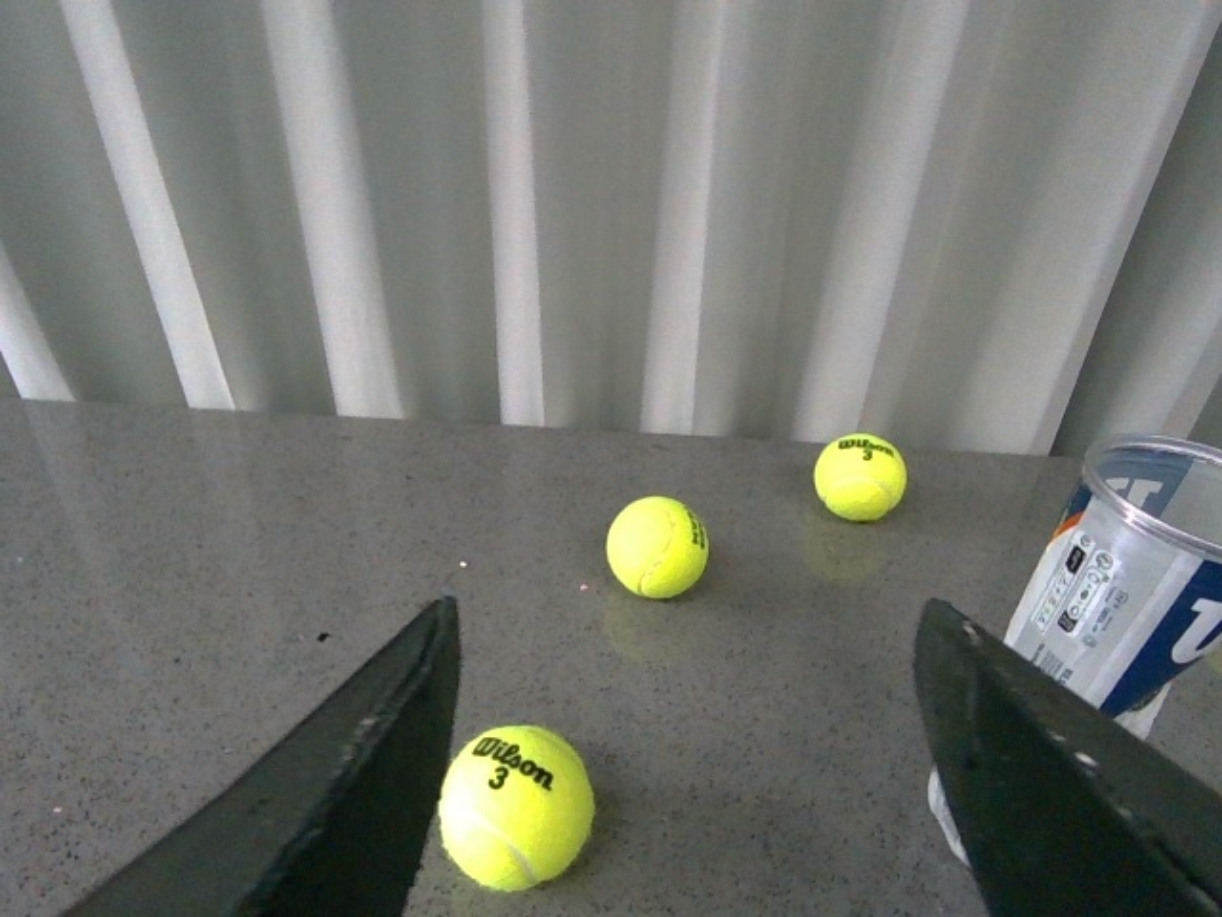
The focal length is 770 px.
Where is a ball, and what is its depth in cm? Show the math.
Pixel: (655, 535)
Edge pixels: (621, 511), (693, 584)
Apparent size = √((693 − 621)² + (584 − 511)²) = 103 px
Real size ≈ 6.6 cm
Depth = focal length × real size / apparent size = 770 × 6.6 / 103 = 49.3 cm
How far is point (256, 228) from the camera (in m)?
0.641
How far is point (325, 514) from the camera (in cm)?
57.4
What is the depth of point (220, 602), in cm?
48.6
